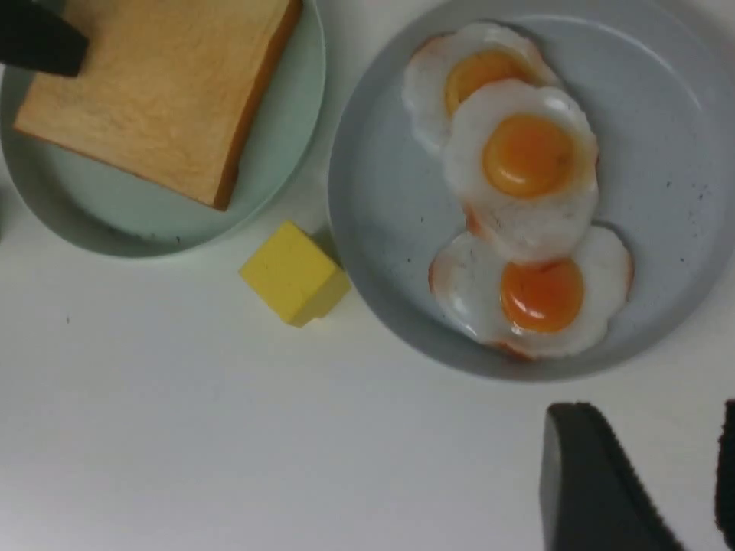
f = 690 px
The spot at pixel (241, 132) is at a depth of 35.9 cm.
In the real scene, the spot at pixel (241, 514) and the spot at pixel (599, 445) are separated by 27.8 cm, point to point.
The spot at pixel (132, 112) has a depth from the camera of 36.6 cm.
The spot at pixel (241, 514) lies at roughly 34.0 cm from the camera.
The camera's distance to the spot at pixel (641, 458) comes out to 30.1 cm.
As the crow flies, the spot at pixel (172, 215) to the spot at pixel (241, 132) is 5.9 cm.
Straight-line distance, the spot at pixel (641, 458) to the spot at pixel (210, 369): 21.0 cm.
